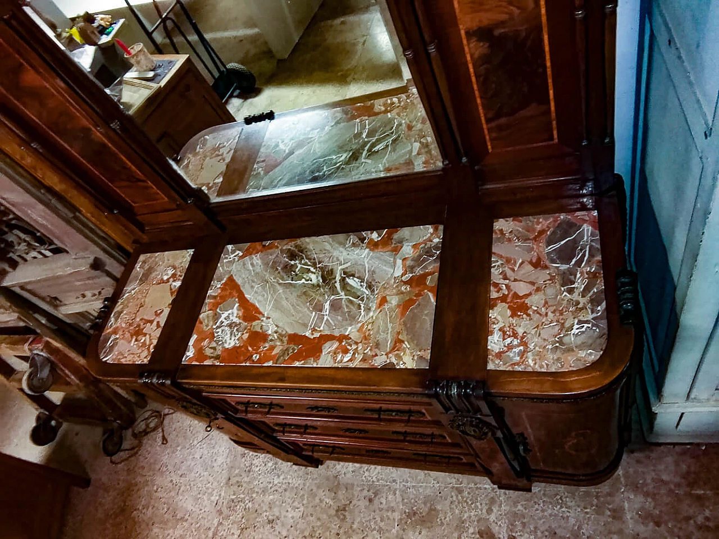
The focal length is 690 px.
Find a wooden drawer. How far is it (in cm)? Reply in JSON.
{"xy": [335, 408], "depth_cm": 170.7}
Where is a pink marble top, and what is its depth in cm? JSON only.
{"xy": [377, 301], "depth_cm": 162.5}
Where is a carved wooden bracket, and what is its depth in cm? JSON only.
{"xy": [482, 420], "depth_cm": 154.4}
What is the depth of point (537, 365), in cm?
141.2
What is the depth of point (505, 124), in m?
1.45
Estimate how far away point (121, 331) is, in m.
1.86
